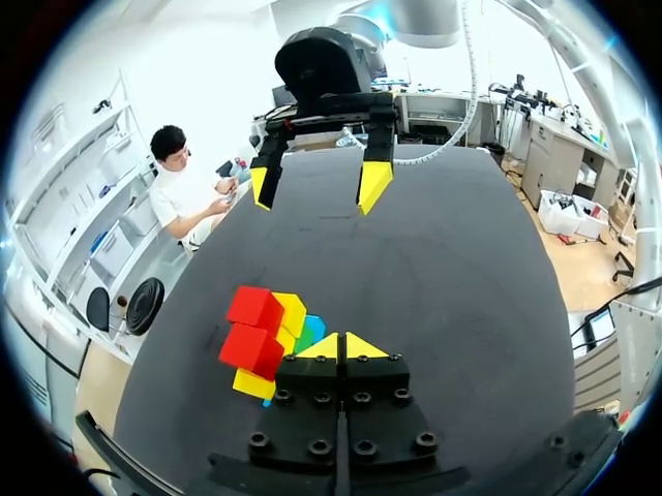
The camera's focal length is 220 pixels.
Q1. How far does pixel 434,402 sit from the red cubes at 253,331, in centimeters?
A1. 18.2

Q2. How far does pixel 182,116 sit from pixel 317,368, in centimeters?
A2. 240.2

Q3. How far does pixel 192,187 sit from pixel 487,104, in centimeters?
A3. 296.9

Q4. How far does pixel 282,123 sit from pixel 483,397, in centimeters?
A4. 34.6

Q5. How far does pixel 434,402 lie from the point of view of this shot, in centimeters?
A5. 16.4

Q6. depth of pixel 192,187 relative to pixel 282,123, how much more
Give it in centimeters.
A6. 91.3

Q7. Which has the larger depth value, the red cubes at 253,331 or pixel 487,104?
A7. pixel 487,104

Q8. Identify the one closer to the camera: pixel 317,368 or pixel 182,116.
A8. pixel 317,368

